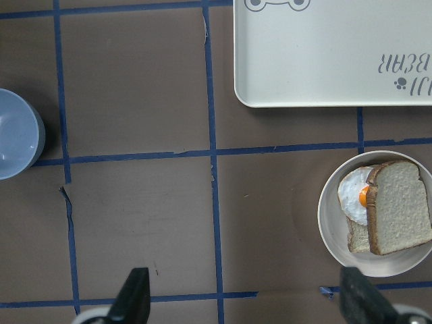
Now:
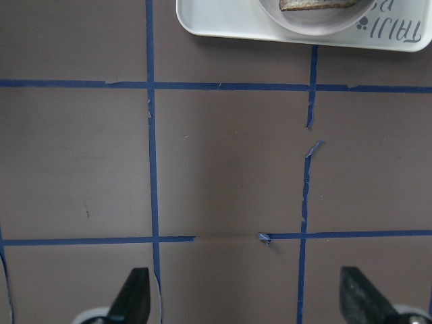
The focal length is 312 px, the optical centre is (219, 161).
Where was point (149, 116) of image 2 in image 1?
[212, 179]
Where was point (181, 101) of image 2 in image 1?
[240, 165]
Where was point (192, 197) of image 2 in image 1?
[253, 253]
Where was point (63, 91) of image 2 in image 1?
[137, 162]
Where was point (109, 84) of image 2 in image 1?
[177, 154]
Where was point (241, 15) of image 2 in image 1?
[290, 87]
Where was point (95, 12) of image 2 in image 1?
[164, 94]
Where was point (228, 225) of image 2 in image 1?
[290, 279]
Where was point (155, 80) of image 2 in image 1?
[217, 148]
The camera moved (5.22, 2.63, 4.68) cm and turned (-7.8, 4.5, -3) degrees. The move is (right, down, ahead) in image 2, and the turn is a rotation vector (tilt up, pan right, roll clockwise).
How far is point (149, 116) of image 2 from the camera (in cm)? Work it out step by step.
Same point in image 1: (212, 179)
Lens distortion: small
With the camera's turn undone = (212, 179) rotated by (7.8, -4.5, 3) degrees = (188, 135)
Shift in x = 188 - 149 = 39 px
Pixels from centre = 188 - 219 = -31 px
Depth = (focal length * move right - pixels from centre * move ahead) / shift = (312 * 5.22 - (-31) * 4.68) / 39 = (1628.64 - (-145.08)) / 39 = 1773.72 / 39 = 45.5 cm
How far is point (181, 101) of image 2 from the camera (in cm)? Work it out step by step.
Same point in image 1: (240, 165)
Lens distortion: small
With the camera's turn undone = (240, 165) rotated by (7.8, -4.5, 3) degrees = (216, 123)
Shift in x = 216 - 181 = 35 px
Pixels from centre = 216 - 219 = -3 px
Depth = (focal length * move right - pixels from centre * move ahead) / shift = (312 * 5.22 - (-3) * 4.68) / 35 = (1628.64 - (-14.04)) / 35 = 1642.68 / 35 = 46.9 cm
